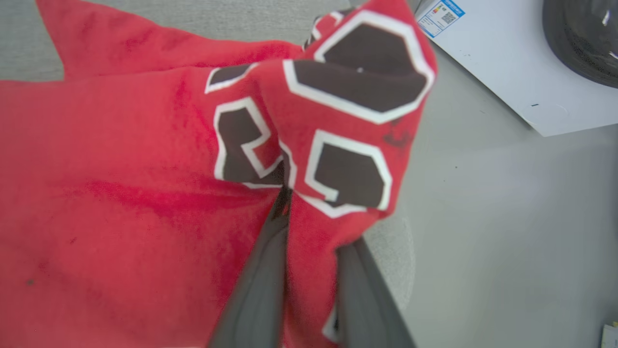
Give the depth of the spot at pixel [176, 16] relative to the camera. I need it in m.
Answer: Looks like 0.157 meters.
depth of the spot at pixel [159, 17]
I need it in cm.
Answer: The spot at pixel [159, 17] sits about 15.3 centimeters away.
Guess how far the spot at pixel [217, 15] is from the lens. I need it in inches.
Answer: About 6.6 inches.
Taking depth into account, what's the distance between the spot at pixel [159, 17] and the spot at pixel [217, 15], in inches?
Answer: Close to 1.5 inches.
